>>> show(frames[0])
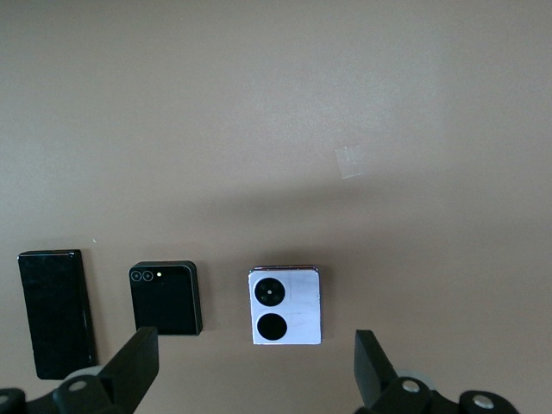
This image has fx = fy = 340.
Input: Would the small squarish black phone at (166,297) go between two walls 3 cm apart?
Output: nope
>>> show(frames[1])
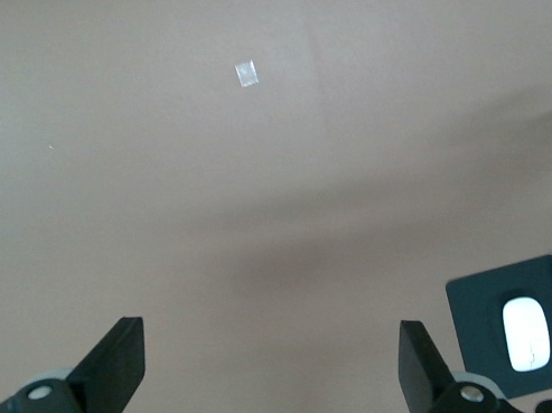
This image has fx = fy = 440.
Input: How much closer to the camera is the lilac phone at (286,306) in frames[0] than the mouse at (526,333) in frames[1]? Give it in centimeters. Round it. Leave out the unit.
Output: 27
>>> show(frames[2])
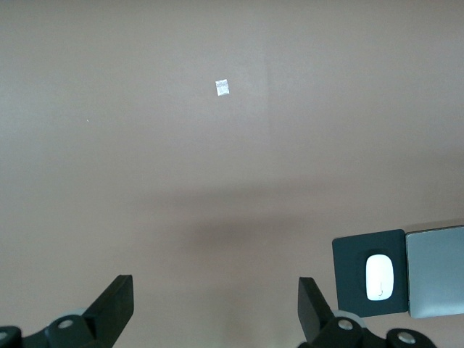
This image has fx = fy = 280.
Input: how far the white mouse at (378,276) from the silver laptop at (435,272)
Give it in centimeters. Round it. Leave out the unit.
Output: 13
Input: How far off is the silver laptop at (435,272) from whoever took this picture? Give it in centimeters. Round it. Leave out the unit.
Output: 63
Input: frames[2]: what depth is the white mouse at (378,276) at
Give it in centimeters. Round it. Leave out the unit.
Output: 63
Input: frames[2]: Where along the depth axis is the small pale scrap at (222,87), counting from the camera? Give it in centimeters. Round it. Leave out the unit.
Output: 58
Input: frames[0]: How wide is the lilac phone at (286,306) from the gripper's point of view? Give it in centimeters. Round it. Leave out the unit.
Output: 7
